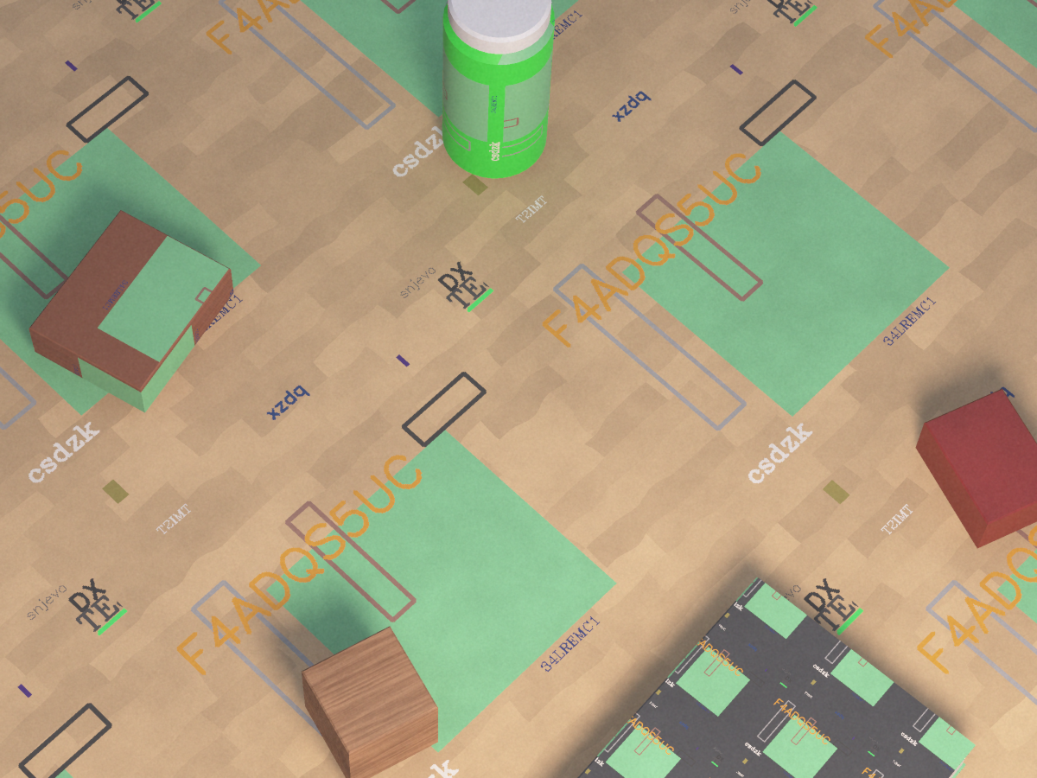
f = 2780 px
Distance of the box @ (132, 310) from the lens? Report lengths in metres. Just the number. 1.58
Estimate the true distance between the block @ (984, 466) and the box @ (132, 310). Report lengths in metres. Just the number. 0.49
What depth would a depth sensor at the camera report for the block @ (984, 466)? Report lengths in metres. Just the number. 1.55
Is the cube @ (371, 705) or the spot at pixel (222, 20) the nearer one? cube @ (371, 705)
the depth at the spot at pixel (112, 379)? Report lengths in metres. Just the number. 1.57
